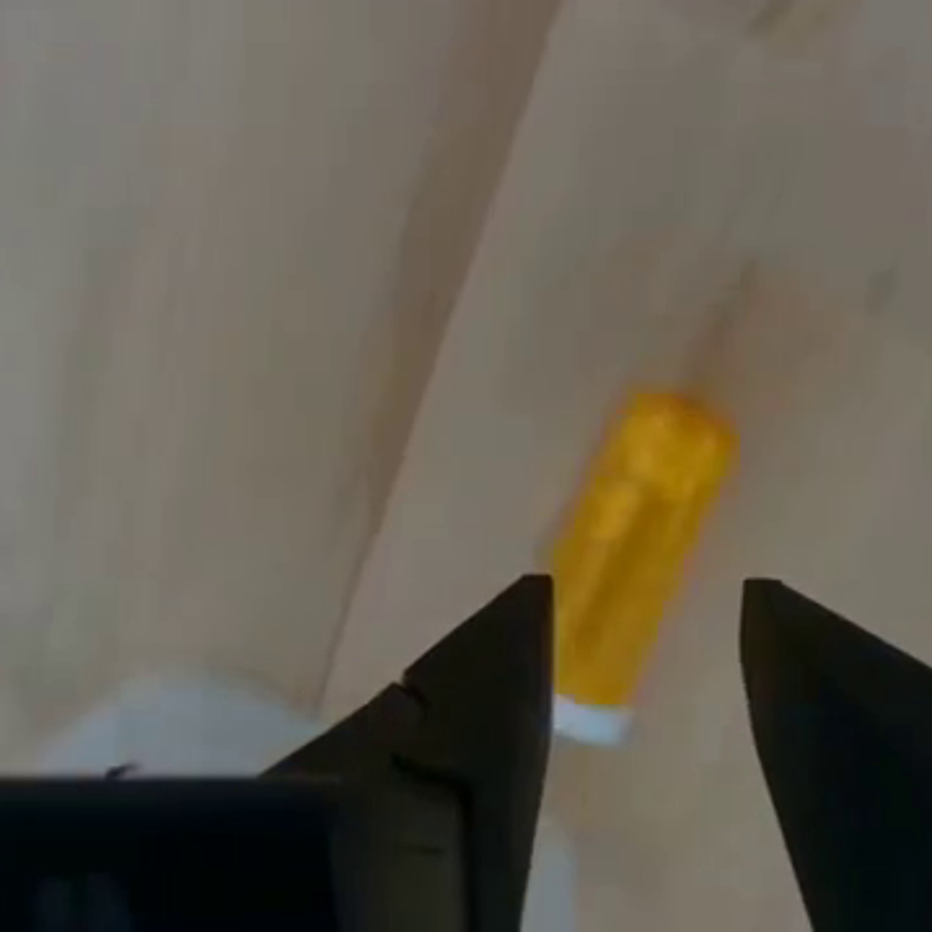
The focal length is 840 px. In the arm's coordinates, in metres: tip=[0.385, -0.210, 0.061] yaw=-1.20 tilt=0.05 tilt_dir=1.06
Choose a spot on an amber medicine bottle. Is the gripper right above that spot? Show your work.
Amber medicine bottle: at (640, 529)
Where the gripper would land: (642, 479)
Error right in the picture ≈ 0.000 m
Error up in the picture ≈ -0.011 m
Picture right, in the arm's axes = (cos(yaw), sin(yaw)) = (cos(-1.20), sin(-1.20)) = (0.362, -0.932)
Picture up, in the arm's axes = (-sin(yaw), cos(yaw)) = (0.932, 0.362)
Move = error right × picture right + error up × picture up = 0.000 × (0.362, -0.932) + (-0.011) × (0.932, 0.362) = (-0.010, -0.004) m
Goal = tip + move = (0.385, -0.210) + (-0.010, -0.004) = (0.375, -0.214) m
Length of the move = √((-0.010)² + (-0.004)²) = 0.011 m
Lined up (within 0.02 m)? 0.011 < 0.02, so yes
